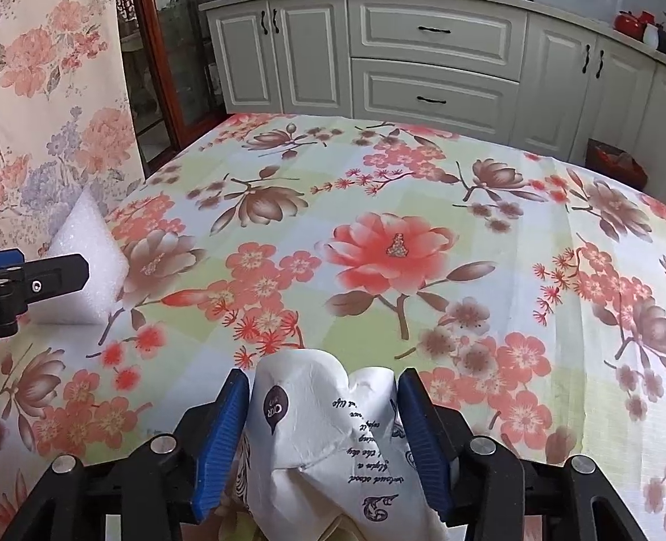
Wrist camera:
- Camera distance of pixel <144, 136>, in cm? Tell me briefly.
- The picture puts pixel <144, 136> at a depth of 183.4 cm.
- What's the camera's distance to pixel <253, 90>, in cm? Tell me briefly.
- Measured from the camera, pixel <253, 90> is 166.0 cm away.
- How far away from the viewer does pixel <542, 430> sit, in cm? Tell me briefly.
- Measured from the camera, pixel <542, 430> is 12.7 cm away.
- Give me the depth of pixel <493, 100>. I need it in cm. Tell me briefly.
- The camera sees pixel <493, 100> at a depth of 124.4 cm.
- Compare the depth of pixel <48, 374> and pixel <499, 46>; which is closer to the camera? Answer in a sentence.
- Looking at pixel <48, 374> and pixel <499, 46>, the camera sits closer to pixel <48, 374>.
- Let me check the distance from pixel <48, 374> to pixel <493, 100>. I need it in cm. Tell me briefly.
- The estimated distance from pixel <493, 100> to pixel <48, 374> is 158.7 cm.
